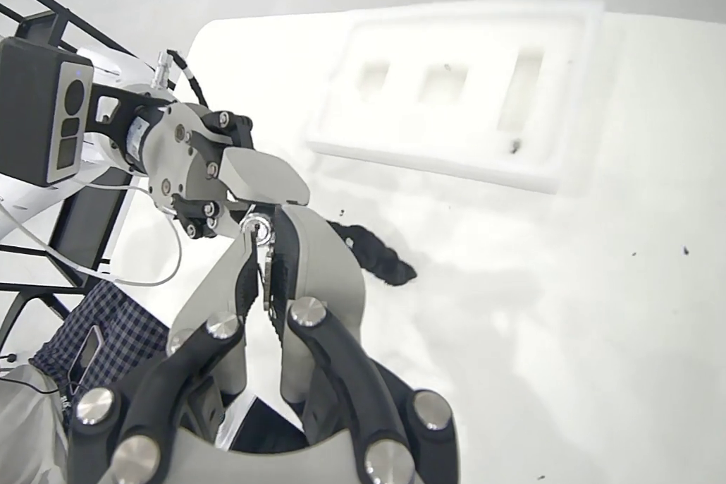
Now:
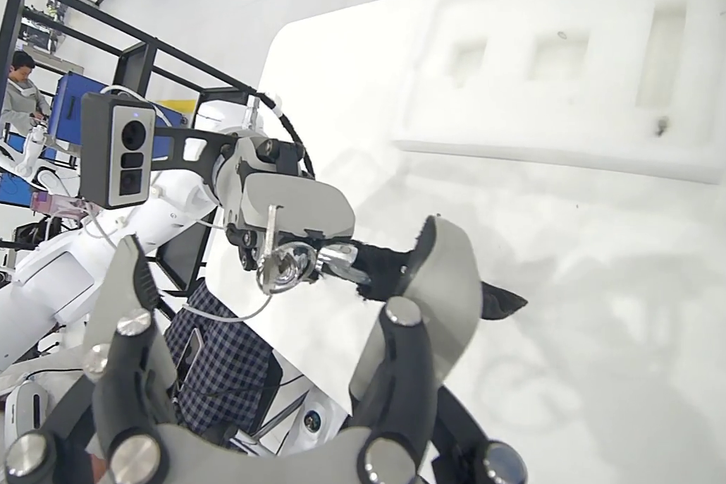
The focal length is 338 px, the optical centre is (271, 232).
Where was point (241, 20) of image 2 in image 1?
[160, 10]
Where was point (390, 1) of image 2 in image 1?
[312, 17]
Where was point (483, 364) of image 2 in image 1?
[376, 338]
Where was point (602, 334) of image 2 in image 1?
[466, 308]
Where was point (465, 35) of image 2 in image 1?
[373, 57]
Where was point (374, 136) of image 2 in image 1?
[291, 136]
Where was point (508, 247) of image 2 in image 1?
[398, 238]
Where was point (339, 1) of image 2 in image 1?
[262, 10]
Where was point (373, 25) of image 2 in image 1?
[295, 36]
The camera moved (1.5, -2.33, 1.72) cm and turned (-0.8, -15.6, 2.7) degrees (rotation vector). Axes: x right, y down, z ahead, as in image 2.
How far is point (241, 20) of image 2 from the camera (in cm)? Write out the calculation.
Match in image 1: (160, 10)
Lens distortion: small
With the camera's turn undone = (160, 10) rotated by (0.8, 15.6, -2.7) degrees = (245, 18)
Parallax in x = 245 - 241 = 4 px, too small to triangulate
Depth: about 190.1 cm
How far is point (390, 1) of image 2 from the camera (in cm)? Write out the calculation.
Match in image 1: (312, 17)
Lens distortion: too large to triangulate
Depth: about 48.9 cm
